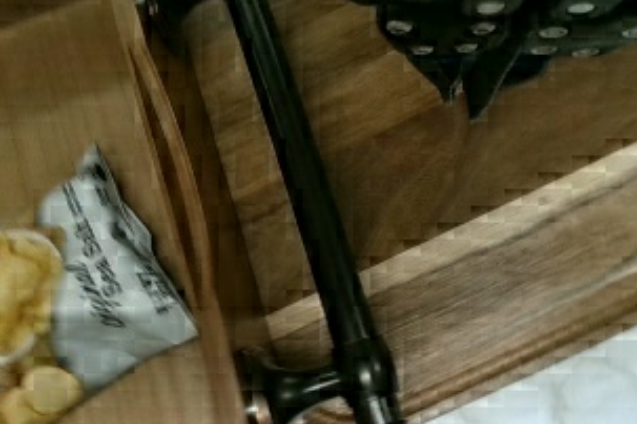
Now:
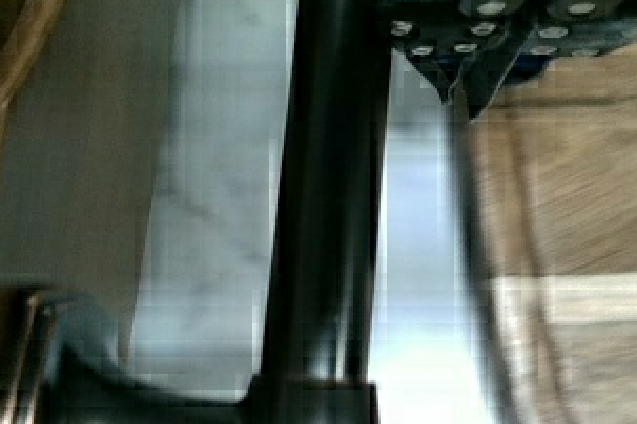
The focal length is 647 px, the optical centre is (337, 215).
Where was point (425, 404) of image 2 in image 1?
hidden
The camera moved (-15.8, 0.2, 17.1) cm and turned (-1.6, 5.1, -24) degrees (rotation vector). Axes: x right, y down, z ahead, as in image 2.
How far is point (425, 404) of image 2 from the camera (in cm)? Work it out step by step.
In image 1: hidden, so can't triangulate
Depth: about 19.1 cm
